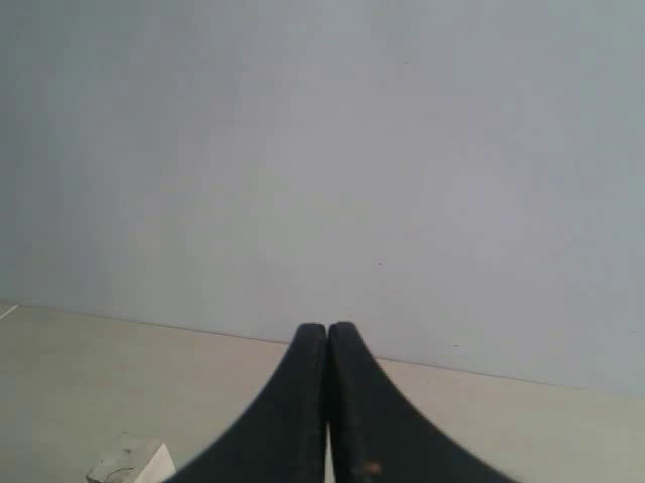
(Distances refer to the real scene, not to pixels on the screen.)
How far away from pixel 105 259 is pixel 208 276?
20.0 centimetres

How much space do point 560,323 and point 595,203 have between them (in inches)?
6.48

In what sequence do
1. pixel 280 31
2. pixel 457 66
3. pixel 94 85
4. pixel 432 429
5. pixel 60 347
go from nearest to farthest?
pixel 432 429 < pixel 457 66 < pixel 280 31 < pixel 94 85 < pixel 60 347

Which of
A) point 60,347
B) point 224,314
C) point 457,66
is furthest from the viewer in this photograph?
point 60,347

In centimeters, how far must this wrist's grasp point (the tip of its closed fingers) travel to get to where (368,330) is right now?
61.5

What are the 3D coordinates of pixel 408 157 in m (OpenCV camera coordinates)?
(0.100, -0.073, 0.568)

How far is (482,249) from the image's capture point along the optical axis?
1.943 ft

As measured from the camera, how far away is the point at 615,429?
23.06 inches

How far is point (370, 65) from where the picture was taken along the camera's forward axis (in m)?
0.532

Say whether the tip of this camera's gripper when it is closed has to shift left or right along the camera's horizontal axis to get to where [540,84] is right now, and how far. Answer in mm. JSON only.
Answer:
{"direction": "right", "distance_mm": 211}

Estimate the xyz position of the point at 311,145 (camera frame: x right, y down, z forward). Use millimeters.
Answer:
(-11, -92, 602)

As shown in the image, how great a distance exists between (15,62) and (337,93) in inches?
18.58

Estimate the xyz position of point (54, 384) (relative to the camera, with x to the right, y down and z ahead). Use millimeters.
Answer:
(-422, 260, 795)

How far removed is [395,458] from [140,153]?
701 mm

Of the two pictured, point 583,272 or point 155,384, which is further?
point 155,384

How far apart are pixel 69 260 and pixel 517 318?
2.410 feet

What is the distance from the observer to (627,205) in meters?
0.512

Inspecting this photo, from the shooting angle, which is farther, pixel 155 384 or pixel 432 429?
pixel 155 384

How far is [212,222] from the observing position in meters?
0.721

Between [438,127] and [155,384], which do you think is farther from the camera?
[155,384]

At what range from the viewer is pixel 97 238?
32.46 inches

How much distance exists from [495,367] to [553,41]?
1.377ft

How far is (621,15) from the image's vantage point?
0.438 m

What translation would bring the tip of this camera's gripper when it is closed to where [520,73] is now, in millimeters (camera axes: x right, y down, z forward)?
(192, -177, 367)

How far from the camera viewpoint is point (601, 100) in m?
0.474

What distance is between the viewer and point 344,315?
721 mm

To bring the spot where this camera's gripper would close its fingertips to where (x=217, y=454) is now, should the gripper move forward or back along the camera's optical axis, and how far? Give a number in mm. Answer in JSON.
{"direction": "back", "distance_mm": 52}
